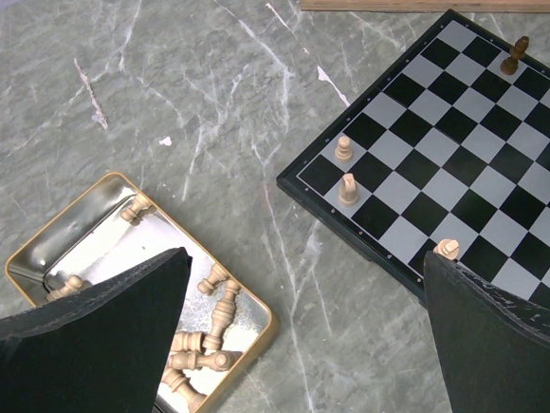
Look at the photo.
1. To drag the board near [474, 169] toward the centre of the photo, which way should it be pulled, right or left?
left
2. To get the metal tin near [89, 245] out of the picture by the longest sideways route, do I slide it left or right?
right
